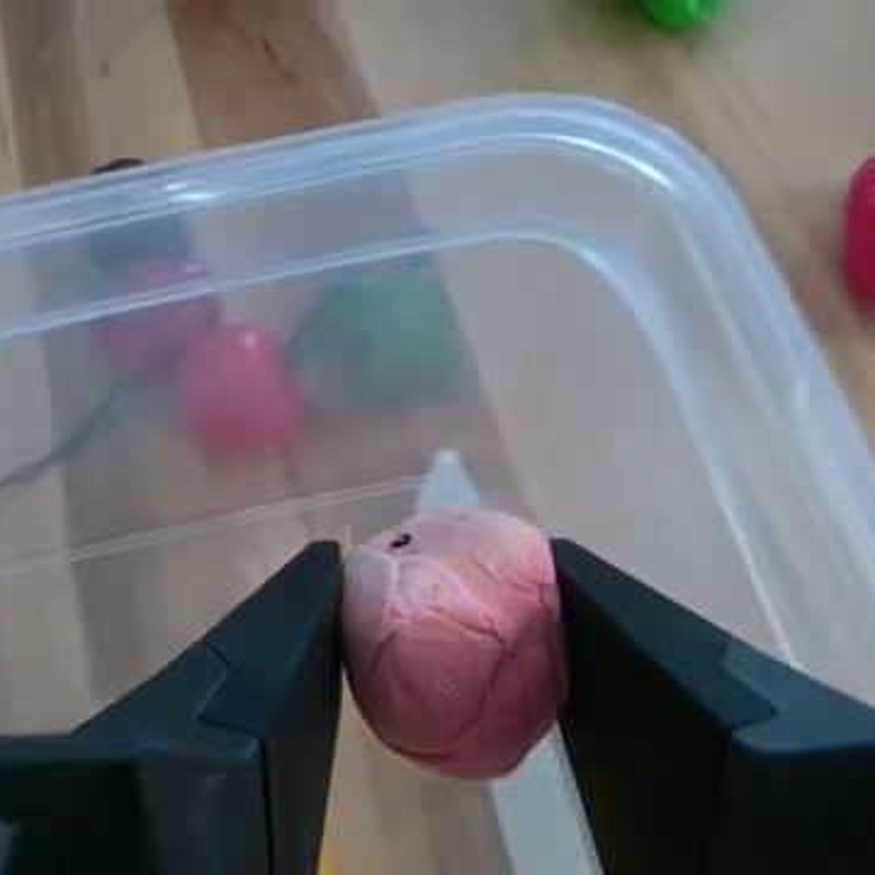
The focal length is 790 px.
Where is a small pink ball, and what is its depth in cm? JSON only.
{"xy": [450, 618], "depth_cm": 8.4}
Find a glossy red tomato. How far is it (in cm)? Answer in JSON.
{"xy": [241, 399], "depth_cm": 16.4}
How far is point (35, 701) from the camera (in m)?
0.14
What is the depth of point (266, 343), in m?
0.17
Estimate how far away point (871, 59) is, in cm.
19.2
